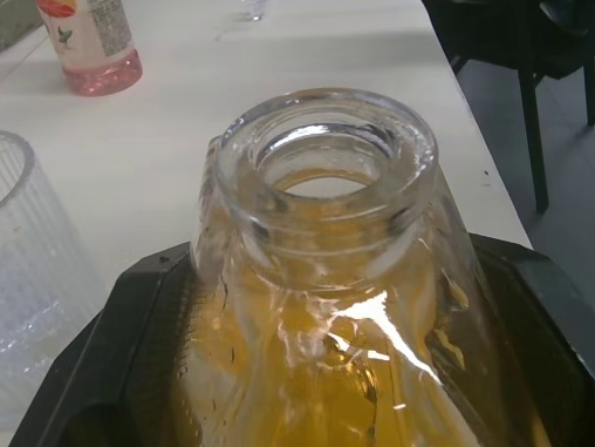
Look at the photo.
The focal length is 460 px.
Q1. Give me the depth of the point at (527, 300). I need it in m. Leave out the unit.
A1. 0.070

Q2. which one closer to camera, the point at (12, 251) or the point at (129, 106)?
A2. point at (12, 251)

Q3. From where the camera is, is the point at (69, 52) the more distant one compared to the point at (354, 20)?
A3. No.

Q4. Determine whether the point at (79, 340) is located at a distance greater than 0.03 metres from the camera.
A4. Yes.

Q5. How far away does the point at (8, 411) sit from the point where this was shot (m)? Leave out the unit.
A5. 0.169

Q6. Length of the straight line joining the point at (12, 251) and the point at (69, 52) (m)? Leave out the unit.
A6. 0.278

